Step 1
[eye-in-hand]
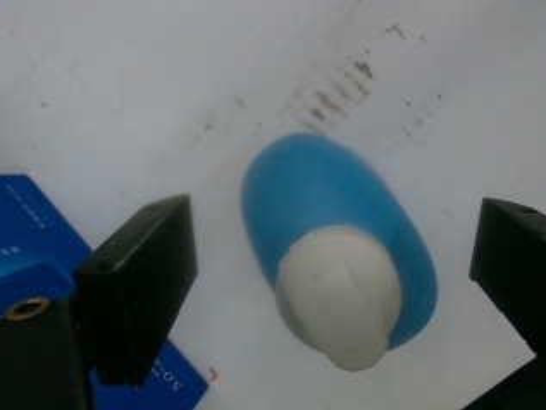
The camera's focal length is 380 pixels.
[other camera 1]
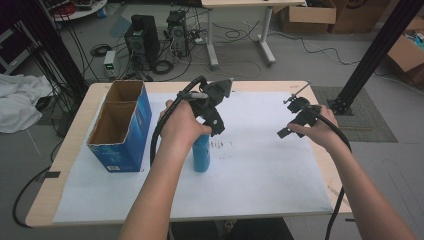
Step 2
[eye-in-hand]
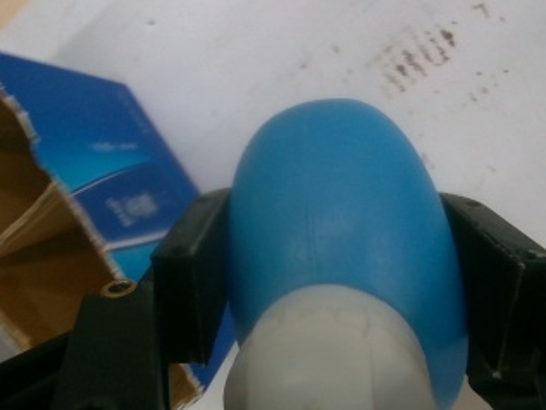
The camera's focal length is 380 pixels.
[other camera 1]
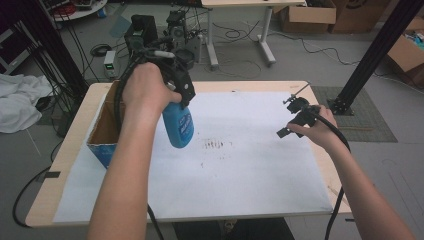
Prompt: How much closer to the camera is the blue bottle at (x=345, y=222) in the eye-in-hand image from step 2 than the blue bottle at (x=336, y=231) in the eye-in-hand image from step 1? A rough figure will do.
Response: 0.02m.

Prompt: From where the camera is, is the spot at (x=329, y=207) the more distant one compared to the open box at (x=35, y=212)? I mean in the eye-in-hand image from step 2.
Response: No.

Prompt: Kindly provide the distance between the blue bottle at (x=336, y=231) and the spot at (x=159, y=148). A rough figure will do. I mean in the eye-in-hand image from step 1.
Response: Approximately 0.24m.

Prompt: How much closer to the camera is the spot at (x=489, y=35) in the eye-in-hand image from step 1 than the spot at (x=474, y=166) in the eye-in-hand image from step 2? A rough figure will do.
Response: 0.08m.

